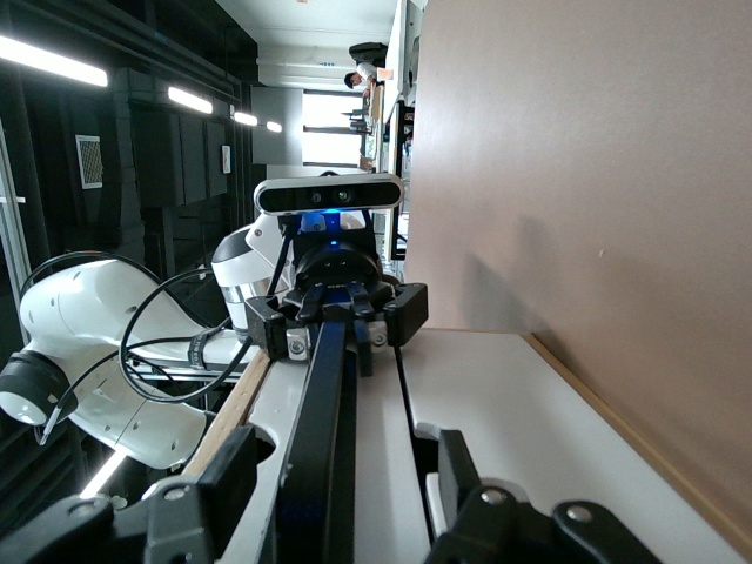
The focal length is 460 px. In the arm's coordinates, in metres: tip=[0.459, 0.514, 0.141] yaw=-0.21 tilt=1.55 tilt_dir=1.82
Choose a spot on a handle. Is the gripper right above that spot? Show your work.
Handle: at (319, 423)
Where the gripper would land: (737, 456)
Error right in the image ≈ 0.014 m (measured parallel to the ground, though from here the point appears left of the landing spot)
Error up in the image ≈ -0.001 m
Image right, in the arm's axes = (cos(yaw), sin(yaw)) = (cos(-0.21), sin(-0.21)) = (0.978, -0.208)
Image up, in the arm's axes = (-sin(yaw), cos(yaw)) = (0.208, 0.978)
Move = error right * image right + error up * image up = 0.014 * (0.978, -0.208) + (-0.001) * (0.208, 0.978) = (0.013, -0.004) m
Goal = tip + move = (0.459, 0.514) + (0.013, -0.004) = (0.472, 0.510) m
Length of the move = sqrt(0.013^2 + (-0.004)^2) = 0.014 m
Lined up (within 0.02 m)? 0.014 < 0.02, so yes
